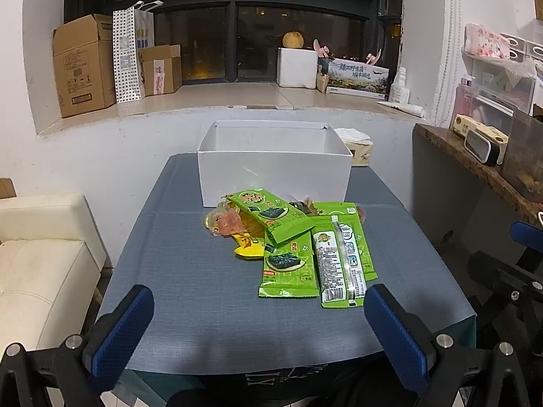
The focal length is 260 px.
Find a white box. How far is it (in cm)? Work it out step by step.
Position in the image: (298, 159)
Opposite edges: (198, 164), (351, 157)
Apparent size = sqrt((351 - 198)**2 + (164 - 157)**2) = 153 px
Actual size ~ 28.0 cm
Depth = focal length * actual size / apparent size = 260 * 28.0 / 153 = 47.6 cm
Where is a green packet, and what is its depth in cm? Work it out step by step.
Position in the image: (289, 272)
Opposite edges: (263, 264), (313, 264)
Apparent size = 313 - 263 = 50 px
Actual size ~ 7.1 cm
Depth = focal length * actual size / apparent size = 260 * 7.1 / 50 = 36.9 cm
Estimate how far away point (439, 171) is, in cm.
91.0
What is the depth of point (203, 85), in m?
1.063
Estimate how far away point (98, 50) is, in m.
0.651
